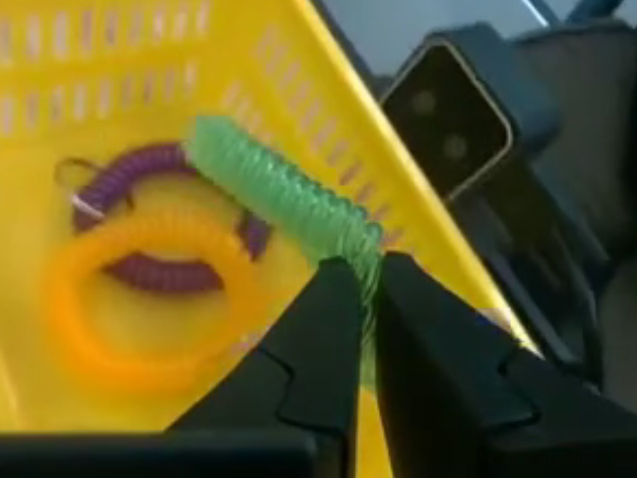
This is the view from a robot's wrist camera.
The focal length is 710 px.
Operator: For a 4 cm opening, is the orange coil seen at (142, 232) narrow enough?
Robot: Nope
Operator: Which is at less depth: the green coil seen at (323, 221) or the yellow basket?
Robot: green coil
